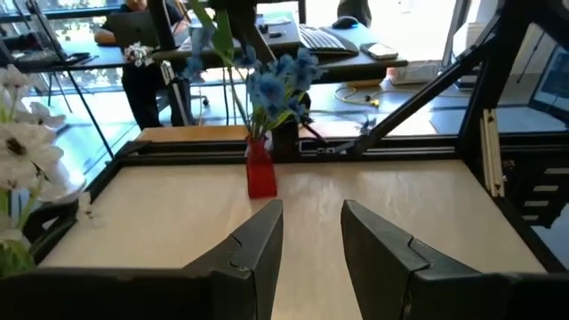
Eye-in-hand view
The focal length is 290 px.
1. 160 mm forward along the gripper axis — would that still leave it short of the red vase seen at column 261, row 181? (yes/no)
yes
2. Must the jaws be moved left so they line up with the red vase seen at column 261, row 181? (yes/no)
yes
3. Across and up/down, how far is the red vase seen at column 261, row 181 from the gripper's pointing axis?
left: 56 mm, down: 147 mm
